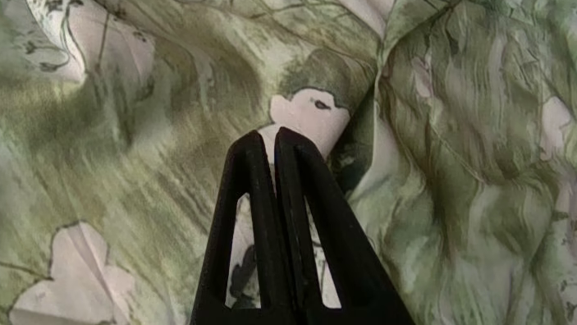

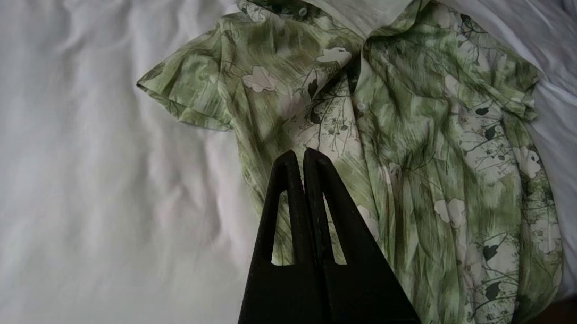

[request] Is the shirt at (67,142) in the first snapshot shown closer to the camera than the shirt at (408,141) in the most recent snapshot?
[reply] Yes.
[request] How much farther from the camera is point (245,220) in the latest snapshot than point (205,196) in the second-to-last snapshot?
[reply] 0.136 m.
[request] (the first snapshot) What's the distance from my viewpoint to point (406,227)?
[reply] 0.279 m.
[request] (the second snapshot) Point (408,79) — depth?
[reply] 0.512 m.
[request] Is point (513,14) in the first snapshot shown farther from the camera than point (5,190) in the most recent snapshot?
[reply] Yes.
